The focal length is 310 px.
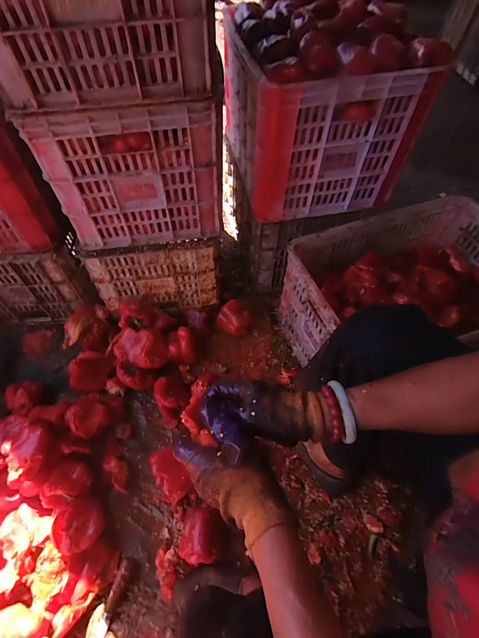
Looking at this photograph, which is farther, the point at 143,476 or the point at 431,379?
the point at 143,476

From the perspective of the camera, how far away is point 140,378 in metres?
0.784

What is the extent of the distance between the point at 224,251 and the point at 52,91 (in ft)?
2.442

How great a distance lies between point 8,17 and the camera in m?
0.385

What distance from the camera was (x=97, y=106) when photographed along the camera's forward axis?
479 mm

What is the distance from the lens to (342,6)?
0.682m

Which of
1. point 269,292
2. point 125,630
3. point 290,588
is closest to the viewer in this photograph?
point 290,588

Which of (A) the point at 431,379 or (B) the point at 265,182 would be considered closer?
(A) the point at 431,379

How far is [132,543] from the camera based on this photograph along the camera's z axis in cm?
64.6

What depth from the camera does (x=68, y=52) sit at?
42.4 centimetres

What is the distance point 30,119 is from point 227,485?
606 millimetres

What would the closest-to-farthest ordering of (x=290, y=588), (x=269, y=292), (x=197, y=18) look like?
(x=290, y=588) → (x=197, y=18) → (x=269, y=292)

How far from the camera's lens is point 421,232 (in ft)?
2.999

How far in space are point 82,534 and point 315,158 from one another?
35.33 inches

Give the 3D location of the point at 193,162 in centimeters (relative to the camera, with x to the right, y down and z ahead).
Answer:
(-9.2, -29.9, 59.5)

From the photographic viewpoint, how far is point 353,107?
1.967 ft

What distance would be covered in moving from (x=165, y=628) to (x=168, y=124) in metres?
0.893

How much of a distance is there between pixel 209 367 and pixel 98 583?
19.70 inches

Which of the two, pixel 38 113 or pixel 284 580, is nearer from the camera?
pixel 284 580

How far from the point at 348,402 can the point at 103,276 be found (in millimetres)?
664

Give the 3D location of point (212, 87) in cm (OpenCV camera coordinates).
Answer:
(-4.6, -37.6, 50.4)

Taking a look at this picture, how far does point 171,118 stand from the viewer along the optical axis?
0.514 meters

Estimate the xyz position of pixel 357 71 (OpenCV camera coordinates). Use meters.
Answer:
(0.209, -0.445, 0.575)
